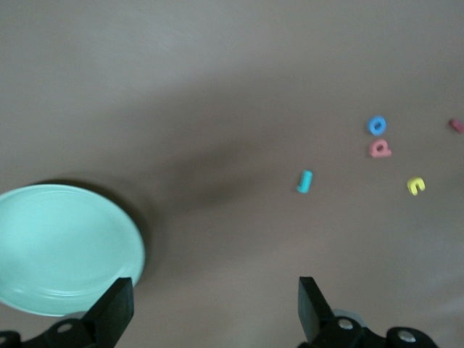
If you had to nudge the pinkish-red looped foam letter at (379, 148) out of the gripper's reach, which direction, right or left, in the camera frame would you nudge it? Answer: Right.
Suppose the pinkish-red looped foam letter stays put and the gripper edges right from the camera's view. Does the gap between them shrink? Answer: Yes.
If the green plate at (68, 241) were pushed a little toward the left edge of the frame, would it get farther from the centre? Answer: Yes.
